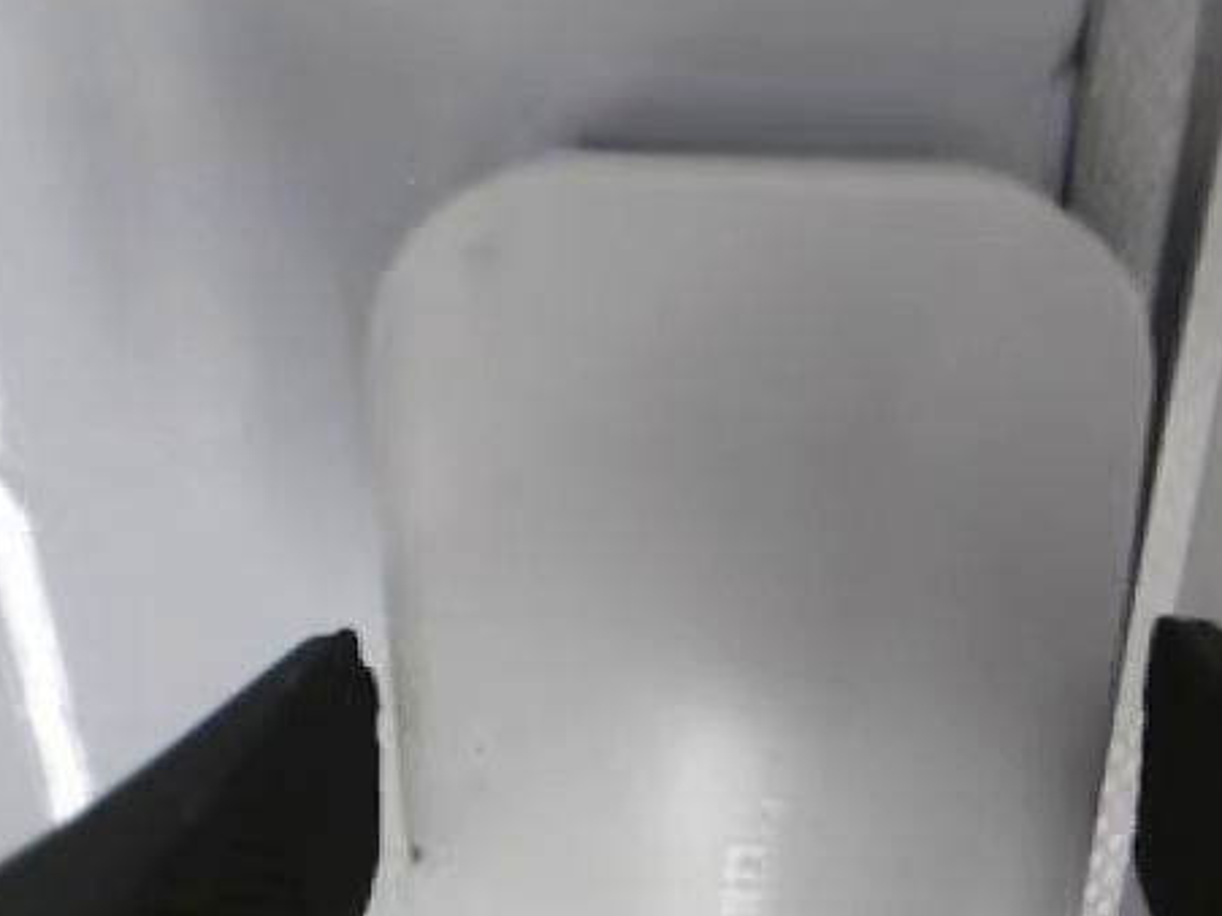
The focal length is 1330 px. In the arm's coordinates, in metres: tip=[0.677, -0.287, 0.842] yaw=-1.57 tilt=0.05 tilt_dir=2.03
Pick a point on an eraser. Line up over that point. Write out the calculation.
Eraser: pixel (762, 464)
Spot straight below the gripper: (754, 717)
Offset right in the picture ≈ 0.000 m
Offset up in the picture ≈ 0.025 m
Picture right, in the arm's axes = (cos(yaw), sin(yaw)) = (cos(-1.57), sin(-1.57)) = (0.001, -1.000)
Picture up, in the arm's axes = (-sin(yaw), cos(yaw)) = (1.000, 0.001)
Move = offset right × picture right + offset up × picture up = 0.000 × (0.001, -1.000) + 0.025 × (1.000, 0.001) = (0.025, 0.000) m
New position = tip + move = (0.677, -0.287) + (0.025, 0.000) = (0.702, -0.287) m
Distance to move = √(0.025² + 0.000²) = 0.025 m
Lined up already (within 0.02 m)? 0.025 ≥ 0.02, so no
